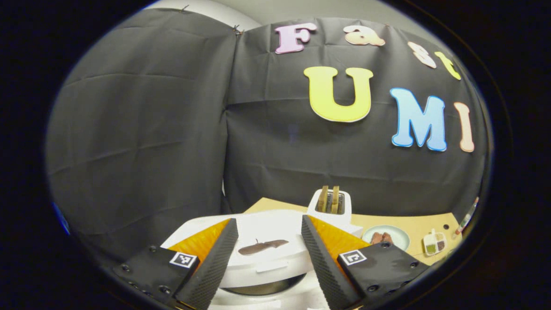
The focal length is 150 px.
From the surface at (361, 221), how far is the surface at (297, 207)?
33.2 cm
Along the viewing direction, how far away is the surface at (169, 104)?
56.0 cm
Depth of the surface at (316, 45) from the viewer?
63.0 cm
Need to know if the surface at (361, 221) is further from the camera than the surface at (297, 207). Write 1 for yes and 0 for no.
0
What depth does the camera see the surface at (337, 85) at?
63.0 cm
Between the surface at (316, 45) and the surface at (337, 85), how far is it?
33.9 cm
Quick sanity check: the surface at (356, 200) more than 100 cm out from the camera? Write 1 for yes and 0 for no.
0
